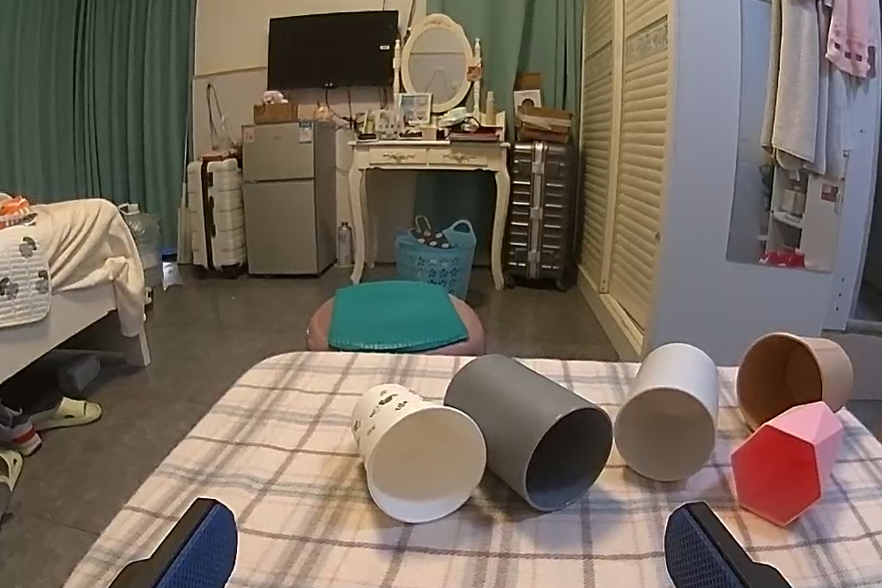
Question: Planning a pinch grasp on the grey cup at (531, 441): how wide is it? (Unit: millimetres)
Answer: 66 millimetres

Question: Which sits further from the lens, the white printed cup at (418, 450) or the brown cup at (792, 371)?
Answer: the brown cup

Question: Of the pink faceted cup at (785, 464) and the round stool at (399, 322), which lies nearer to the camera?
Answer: the pink faceted cup

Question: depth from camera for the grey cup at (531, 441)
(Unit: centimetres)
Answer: 29.3 centimetres

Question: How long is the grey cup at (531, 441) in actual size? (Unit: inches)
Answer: 4.5 inches

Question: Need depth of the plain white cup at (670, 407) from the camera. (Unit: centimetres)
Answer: 32.5 centimetres

